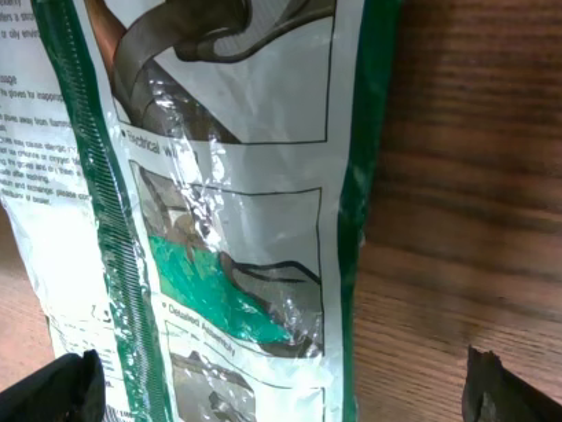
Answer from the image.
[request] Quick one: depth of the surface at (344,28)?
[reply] 0.072 m.
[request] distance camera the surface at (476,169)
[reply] 0.086 m.
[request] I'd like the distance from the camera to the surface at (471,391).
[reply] 0.093 m.
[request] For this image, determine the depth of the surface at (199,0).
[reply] 0.075 m.
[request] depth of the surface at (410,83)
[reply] 0.085 m.
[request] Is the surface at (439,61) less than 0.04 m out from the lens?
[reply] No.
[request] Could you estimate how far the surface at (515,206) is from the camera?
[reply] 0.086 m.
